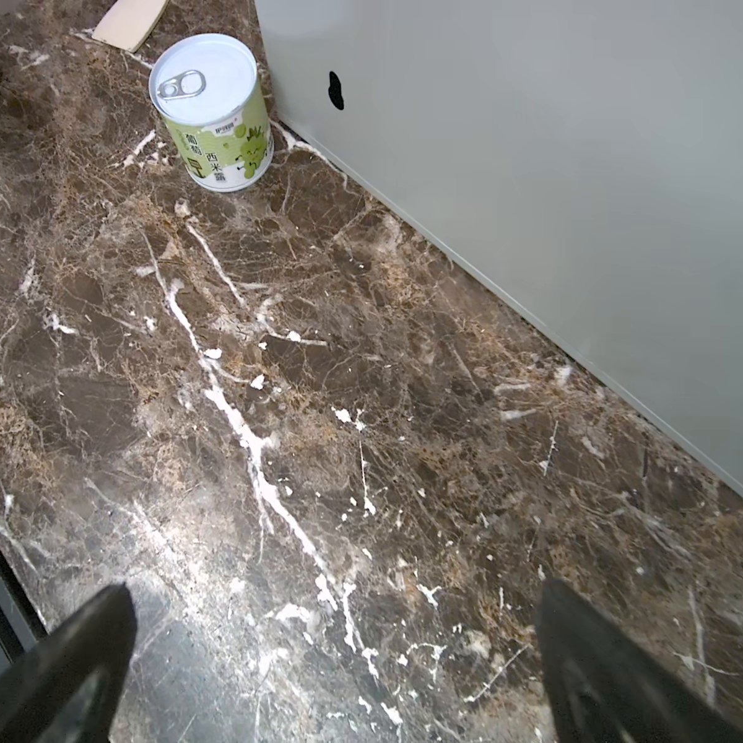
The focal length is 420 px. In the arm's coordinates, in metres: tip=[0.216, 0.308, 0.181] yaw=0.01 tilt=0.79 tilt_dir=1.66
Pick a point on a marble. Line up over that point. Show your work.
Marble: at (249, 416)
Going straight down, the gripper lands at: (349, 547)
Gap right in the image: about -0.066 m
Gap up in the image: about 0.077 m
Image right, in the arm's axes = (cos(yaw), sin(yaw)) = (cos(0.01), sin(0.01)) = (1.000, 0.010)
Image up, in the arm's axes = (-sin(yaw), cos(yaw)) = (-0.010, 1.000)
Move = gap right * image right + gap up * image up = -0.066 * (1.000, 0.010) + 0.077 * (-0.010, 1.000) = (-0.067, 0.076) m
Target = tip + move = (0.216, 0.308) + (-0.067, 0.076) = (0.149, 0.384) m
Length of the move = sqrt((-0.067)^2 + 0.076^2) = 0.101 m
Already lined up (within 0.02 m)? 0.101 >= 0.02, so no
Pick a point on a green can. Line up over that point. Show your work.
Green can: at (204, 81)
Going straight down, the gripper lands at: (349, 547)
Gap right in the image: about -0.093 m
Gap up in the image: about 0.281 m
Image right, in the arm's axes = (cos(yaw), sin(yaw)) = (cos(0.01), sin(0.01)) = (1.000, 0.010)
Image up, in the arm's axes = (-sin(yaw), cos(yaw)) = (-0.010, 1.000)
Move = gap right * image right + gap up * image up = -0.093 * (1.000, 0.010) + 0.281 * (-0.010, 1.000) = (-0.096, 0.280) m
Target = tip + move = (0.216, 0.308) + (-0.096, 0.280) = (0.120, 0.588) m
Length of the move = sqrt((-0.096)^2 + 0.280^2) = 0.296 m
Already lined up (within 0.02 m)? 0.296 >= 0.02, so no
